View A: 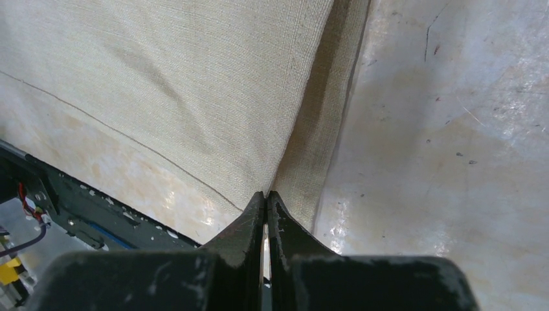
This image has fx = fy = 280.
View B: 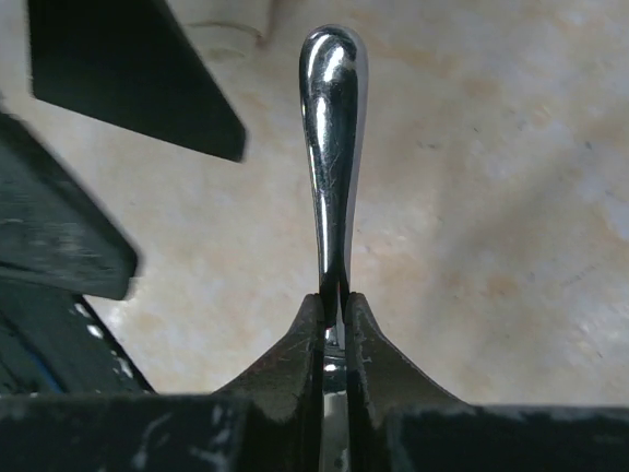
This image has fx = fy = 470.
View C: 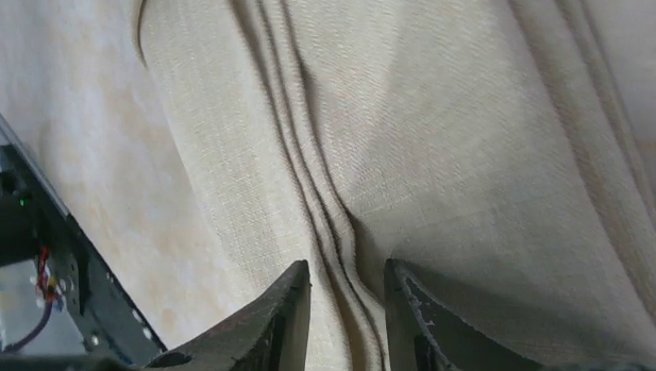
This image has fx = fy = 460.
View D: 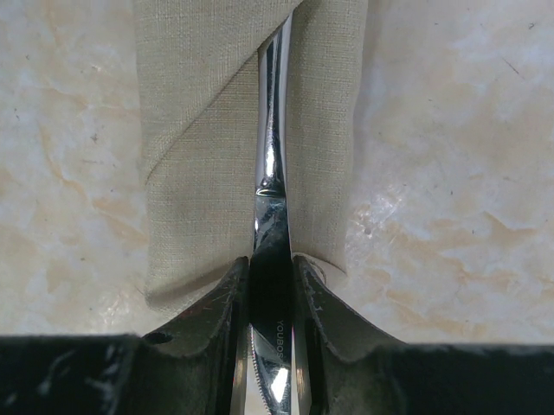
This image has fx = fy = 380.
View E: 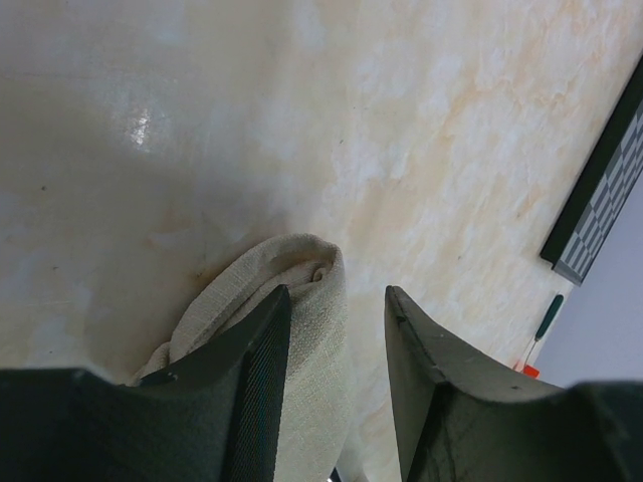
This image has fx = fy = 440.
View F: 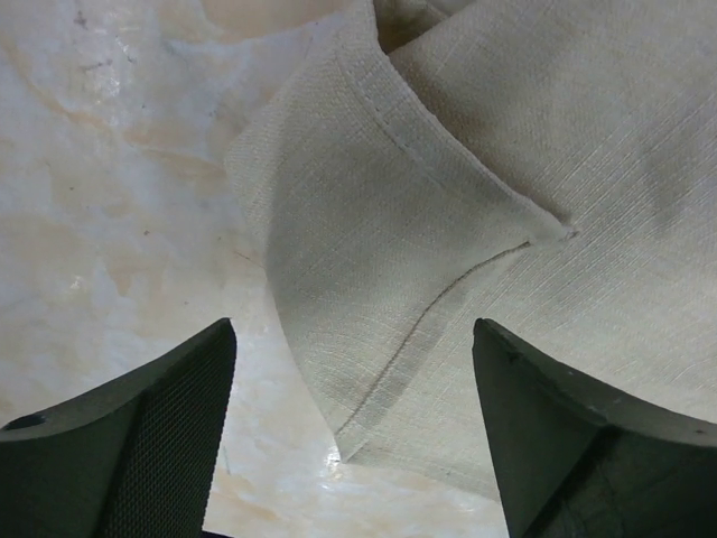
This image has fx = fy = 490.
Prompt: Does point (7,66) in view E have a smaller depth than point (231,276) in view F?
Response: Yep.

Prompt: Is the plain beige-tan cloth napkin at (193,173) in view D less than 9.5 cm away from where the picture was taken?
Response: Nope.

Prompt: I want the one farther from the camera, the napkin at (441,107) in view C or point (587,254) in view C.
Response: The napkin at (441,107) in view C.

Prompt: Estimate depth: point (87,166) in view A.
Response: 29.3 cm.

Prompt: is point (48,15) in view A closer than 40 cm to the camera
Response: Yep.

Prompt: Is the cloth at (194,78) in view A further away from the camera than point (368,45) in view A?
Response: Yep.

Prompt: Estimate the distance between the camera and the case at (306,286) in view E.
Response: 15.4 cm.

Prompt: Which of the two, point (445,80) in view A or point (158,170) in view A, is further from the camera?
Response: Point (158,170) in view A.

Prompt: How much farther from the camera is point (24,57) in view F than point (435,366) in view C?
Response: 5.9 cm.

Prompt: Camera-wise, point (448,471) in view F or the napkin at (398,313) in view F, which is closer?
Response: The napkin at (398,313) in view F.

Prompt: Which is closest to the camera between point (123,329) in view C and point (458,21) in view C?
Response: Point (458,21) in view C.

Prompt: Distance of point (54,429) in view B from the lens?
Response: 3.3 cm.

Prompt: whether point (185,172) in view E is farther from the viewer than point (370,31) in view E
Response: Nope.

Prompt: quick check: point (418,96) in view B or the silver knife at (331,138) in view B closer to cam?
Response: The silver knife at (331,138) in view B.

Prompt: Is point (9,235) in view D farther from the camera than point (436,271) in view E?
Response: Nope.

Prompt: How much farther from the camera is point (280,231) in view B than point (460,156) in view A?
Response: 14.2 cm.

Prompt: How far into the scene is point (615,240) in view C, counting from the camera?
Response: 9.8 cm.

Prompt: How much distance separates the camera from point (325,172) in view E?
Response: 16.5 cm.

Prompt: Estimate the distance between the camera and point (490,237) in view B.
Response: 21.0 cm.

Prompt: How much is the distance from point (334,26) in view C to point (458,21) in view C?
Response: 4.6 cm.

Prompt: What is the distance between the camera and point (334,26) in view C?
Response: 14.7 cm.

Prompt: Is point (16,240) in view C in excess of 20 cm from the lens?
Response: Yep.

